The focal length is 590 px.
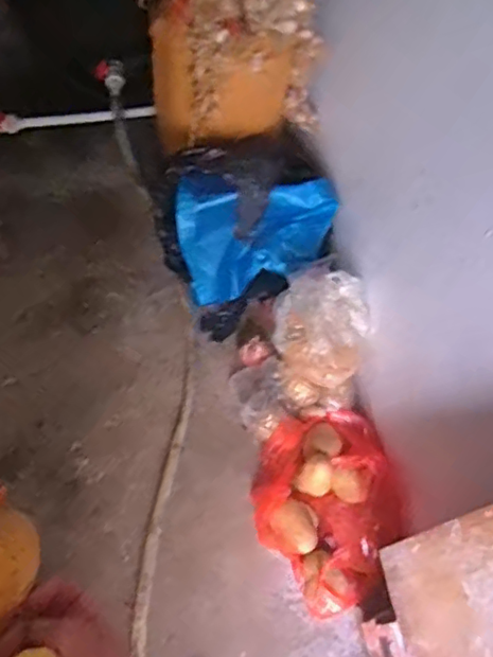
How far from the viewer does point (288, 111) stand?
4.521 ft

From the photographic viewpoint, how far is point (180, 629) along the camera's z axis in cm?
115.7

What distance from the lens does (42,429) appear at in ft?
4.108

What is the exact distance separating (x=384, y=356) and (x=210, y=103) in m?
0.618

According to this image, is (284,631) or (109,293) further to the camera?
(109,293)

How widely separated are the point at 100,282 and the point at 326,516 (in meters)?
0.749

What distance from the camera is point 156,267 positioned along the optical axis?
56.32 inches

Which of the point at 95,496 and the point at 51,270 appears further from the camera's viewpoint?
the point at 51,270

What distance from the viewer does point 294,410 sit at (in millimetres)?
1270

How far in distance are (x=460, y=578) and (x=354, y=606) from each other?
345 millimetres

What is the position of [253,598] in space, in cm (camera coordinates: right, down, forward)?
(1.4, 52.4, 116.4)

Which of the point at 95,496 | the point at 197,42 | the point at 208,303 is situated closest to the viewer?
the point at 197,42

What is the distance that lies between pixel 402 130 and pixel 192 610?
1.003 metres

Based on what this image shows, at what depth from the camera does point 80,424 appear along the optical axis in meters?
1.267

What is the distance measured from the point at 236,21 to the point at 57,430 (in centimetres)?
88.7

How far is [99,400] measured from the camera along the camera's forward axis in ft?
4.243

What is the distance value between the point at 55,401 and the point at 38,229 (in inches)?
18.60

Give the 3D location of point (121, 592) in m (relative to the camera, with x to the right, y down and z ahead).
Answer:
(-0.247, 0.522, 1.180)

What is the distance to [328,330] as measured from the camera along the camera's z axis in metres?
1.218

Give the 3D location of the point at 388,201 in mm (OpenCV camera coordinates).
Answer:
(273, -244, 1139)

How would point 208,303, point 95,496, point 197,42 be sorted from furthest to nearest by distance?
1. point 208,303
2. point 95,496
3. point 197,42

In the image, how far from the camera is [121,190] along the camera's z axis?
1548mm
